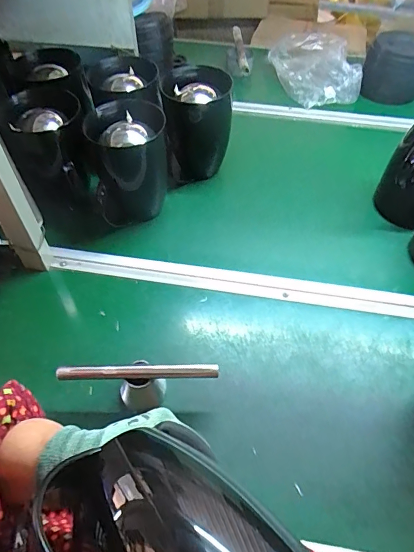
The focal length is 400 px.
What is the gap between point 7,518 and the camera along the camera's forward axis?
0.307m

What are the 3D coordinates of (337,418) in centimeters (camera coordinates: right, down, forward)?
(17.6, 19.1, 53.3)

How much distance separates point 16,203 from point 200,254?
29.7 cm

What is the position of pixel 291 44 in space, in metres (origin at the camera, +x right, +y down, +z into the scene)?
(0.242, -0.661, 1.135)

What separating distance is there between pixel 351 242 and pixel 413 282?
0.126 m

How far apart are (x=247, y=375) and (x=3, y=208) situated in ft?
1.445

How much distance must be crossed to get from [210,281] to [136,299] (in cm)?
12.4

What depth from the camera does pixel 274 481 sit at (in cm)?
48.7

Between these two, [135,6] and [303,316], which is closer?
[303,316]

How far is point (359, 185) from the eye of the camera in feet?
2.784

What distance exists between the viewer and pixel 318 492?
0.478 m

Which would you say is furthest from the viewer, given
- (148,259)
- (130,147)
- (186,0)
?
(186,0)

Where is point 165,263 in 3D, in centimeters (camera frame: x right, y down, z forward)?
(-7.1, -2.2, 68.6)

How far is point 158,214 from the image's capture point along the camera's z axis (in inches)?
29.71

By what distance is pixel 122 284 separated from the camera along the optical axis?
2.198 ft

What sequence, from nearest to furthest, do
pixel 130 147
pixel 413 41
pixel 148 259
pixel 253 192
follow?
pixel 130 147, pixel 148 259, pixel 253 192, pixel 413 41

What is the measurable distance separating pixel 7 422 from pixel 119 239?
1.503 feet

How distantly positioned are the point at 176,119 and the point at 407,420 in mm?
589

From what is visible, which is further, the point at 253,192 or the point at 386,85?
the point at 386,85

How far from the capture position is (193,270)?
677 mm

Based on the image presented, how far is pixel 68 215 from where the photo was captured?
76.3cm

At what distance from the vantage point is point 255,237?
0.719m

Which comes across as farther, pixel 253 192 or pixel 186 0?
pixel 186 0
